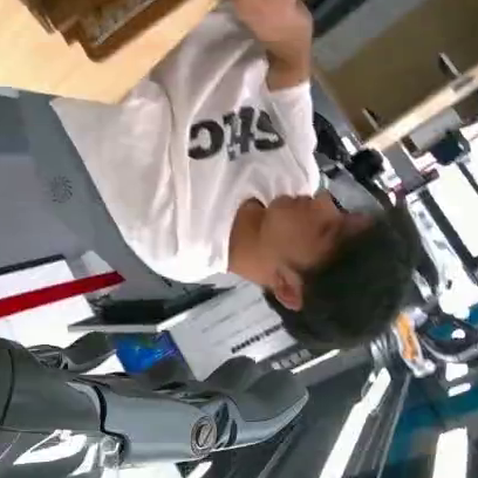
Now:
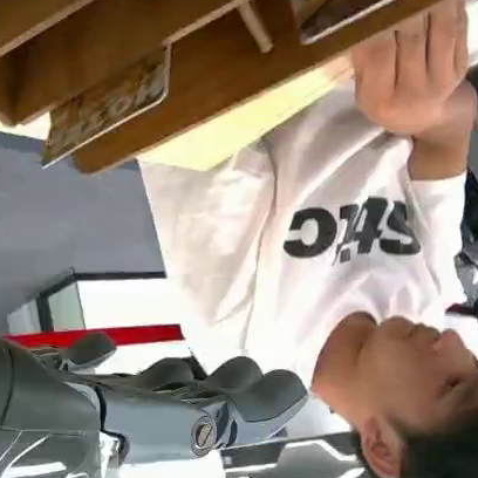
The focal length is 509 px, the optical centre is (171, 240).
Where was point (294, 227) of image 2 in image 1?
[193, 137]
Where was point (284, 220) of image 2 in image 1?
[183, 134]
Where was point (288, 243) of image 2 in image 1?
[191, 150]
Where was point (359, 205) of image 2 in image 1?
[235, 114]
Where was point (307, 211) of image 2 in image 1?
[199, 123]
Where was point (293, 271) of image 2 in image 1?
[198, 171]
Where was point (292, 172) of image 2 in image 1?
[181, 96]
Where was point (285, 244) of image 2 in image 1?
[188, 152]
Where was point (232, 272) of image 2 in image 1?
[155, 177]
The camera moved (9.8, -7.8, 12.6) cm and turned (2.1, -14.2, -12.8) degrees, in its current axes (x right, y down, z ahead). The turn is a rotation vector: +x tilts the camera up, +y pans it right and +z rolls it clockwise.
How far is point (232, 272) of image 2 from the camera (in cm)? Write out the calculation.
Same point in image 1: (155, 177)
Lens distortion: small
Without the rotation = (155, 177) rotated by (-2.1, 14.2, 12.8) degrees = (294, 207)
Parallax in y = 207 - 272 = -65 px
Pixels from centre = 207 - 240 = -33 px
Depth = (focal length * move down - pixels from centre * move ahead) / parallax = (509 * (-7.8) - (-33) * 12.6) / (-65) = (-3970.2 - (-415.8)) / (-65) = -3554.4 / (-65) = 54.7 cm
